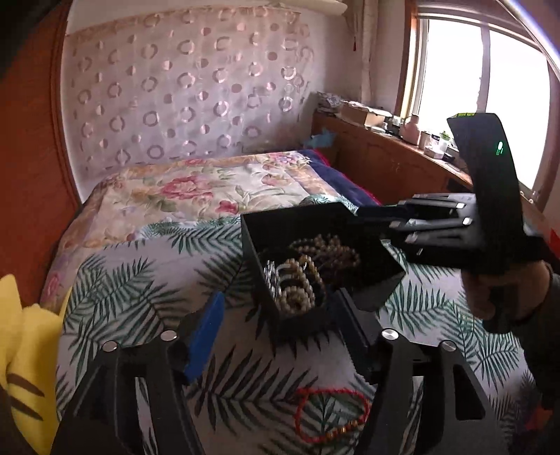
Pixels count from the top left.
What's the distance to the floral quilt at (x=196, y=189) from the camera position? (in cm) Round it. Answer in a sentence.
It's roughly 95 cm from the lens.
Camera-to-surface at (x=214, y=123) range? (in cm) Round it. Tell me briefly.
Roughly 168 cm.
Are the camera and the surface at (x=456, y=292) less than 10 cm apart?
no
Which has the larger depth value, the surface at (x=146, y=166) or the wooden ledge at (x=385, y=154)? Answer in a sentence.
My answer is the wooden ledge at (x=385, y=154).
Please report the distance between the lens and the surface at (x=365, y=254). (in cm) Round it. Tell me briefly.
Estimated at 23 cm.
Say which is more distant from the camera: the surface at (x=332, y=362) or the surface at (x=417, y=182). Answer in a sentence.
The surface at (x=417, y=182) is further away.
What depth would a depth sensor at the camera report for the surface at (x=159, y=172)? (in cm) Round it. Tell me briefly.
Approximately 107 cm.
